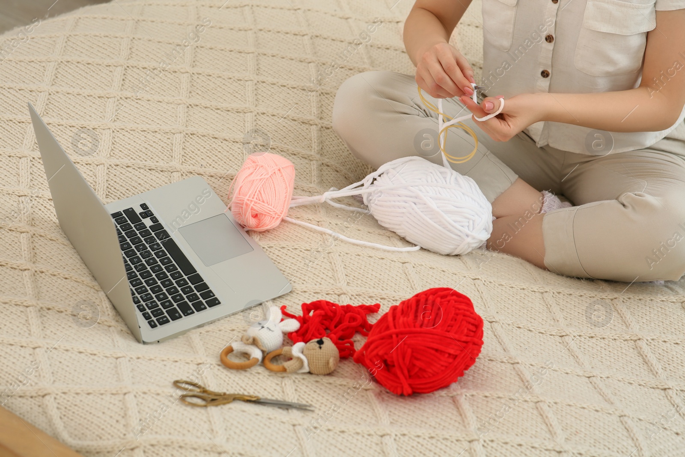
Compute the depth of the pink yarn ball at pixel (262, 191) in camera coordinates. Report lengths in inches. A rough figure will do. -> The pink yarn ball at pixel (262, 191) sits about 47 in away.
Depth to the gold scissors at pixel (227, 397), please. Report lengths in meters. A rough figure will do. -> The depth is 0.99 m.
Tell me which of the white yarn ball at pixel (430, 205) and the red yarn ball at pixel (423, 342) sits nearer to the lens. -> Going with the red yarn ball.
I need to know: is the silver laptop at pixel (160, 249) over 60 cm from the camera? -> yep
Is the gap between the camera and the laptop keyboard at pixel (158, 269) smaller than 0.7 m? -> nope
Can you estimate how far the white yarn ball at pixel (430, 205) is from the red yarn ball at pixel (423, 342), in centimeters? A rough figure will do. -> They're about 27 cm apart.
